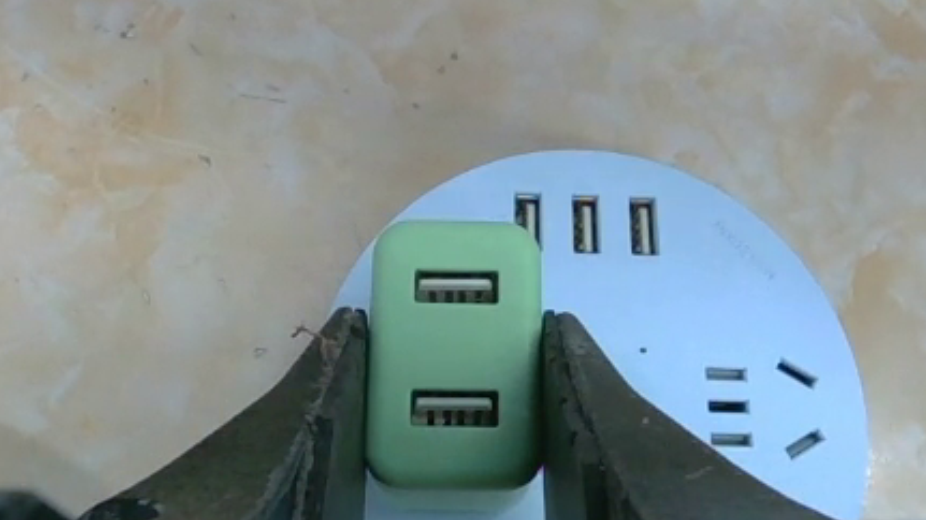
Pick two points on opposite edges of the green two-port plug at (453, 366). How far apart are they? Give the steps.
Real span ≈ 3.9 cm
Edge pixels: (453, 222), (453, 488)
Span in pixels = 488 − 222 = 266 px
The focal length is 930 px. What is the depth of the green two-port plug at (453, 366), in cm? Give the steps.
Distance = focal length × real span ÷ span in pixels = 930 × 3.9 ÷ 266 = 13.6 cm
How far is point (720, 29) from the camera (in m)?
0.253
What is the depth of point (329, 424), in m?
0.101
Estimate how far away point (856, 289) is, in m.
0.226
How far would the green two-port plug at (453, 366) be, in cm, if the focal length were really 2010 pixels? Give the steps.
Distance = focal length × real span ÷ span in pixels = 2010 × 3.9 ÷ 266 = 29.5 cm
